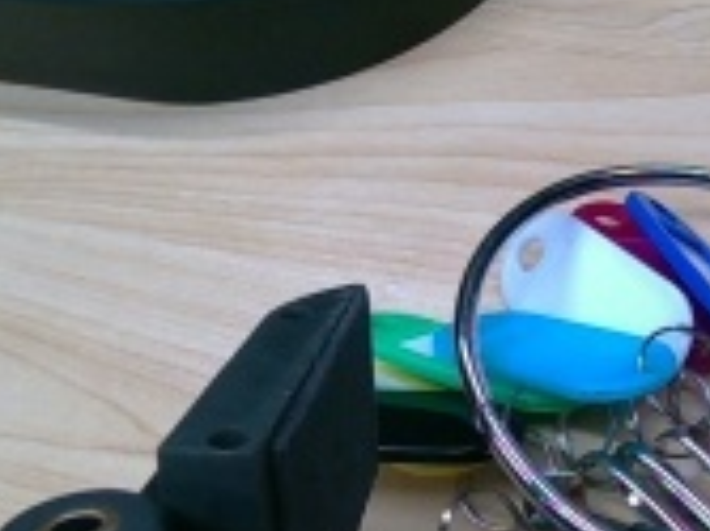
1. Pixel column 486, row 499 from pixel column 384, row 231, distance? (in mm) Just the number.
75
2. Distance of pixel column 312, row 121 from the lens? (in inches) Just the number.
9.6
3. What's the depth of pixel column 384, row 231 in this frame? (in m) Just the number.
0.204
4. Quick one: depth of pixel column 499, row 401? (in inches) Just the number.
5.7
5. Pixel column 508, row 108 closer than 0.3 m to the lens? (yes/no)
Yes.
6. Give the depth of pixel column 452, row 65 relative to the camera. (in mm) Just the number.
245
